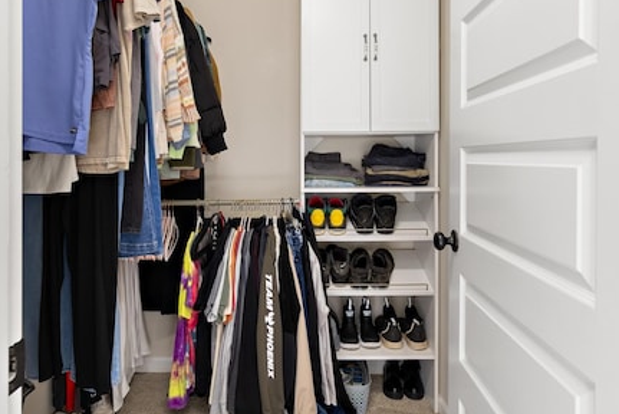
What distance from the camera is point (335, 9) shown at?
1971 mm

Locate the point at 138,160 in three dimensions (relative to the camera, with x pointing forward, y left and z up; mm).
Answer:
(1285, 546, 151)

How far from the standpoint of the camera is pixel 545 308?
76 cm

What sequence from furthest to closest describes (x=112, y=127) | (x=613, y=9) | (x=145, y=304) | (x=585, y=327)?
1. (x=145, y=304)
2. (x=112, y=127)
3. (x=585, y=327)
4. (x=613, y=9)

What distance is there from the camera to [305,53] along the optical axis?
1986 mm

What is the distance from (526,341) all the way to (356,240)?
1238 millimetres

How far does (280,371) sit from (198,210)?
0.90 m

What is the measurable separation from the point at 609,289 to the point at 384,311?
70.0 inches

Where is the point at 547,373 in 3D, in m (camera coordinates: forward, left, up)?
(0.76, -0.41, -0.28)

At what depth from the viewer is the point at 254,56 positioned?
2.33 m

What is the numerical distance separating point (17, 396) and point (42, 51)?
29.1 inches

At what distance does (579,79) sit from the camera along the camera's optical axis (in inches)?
25.1

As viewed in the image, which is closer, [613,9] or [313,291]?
[613,9]

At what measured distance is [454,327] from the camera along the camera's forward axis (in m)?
1.22

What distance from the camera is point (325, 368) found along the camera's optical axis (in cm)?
184

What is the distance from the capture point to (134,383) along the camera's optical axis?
90.1 inches

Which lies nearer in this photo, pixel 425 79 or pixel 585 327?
pixel 585 327

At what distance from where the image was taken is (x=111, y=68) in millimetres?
1036

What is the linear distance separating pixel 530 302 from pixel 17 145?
87 cm

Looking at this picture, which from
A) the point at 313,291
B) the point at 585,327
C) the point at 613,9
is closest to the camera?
the point at 613,9

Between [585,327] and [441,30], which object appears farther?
[441,30]

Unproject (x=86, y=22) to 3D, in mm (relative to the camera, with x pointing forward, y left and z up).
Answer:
(908, 519, 431)

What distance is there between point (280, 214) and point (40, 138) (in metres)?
1.43
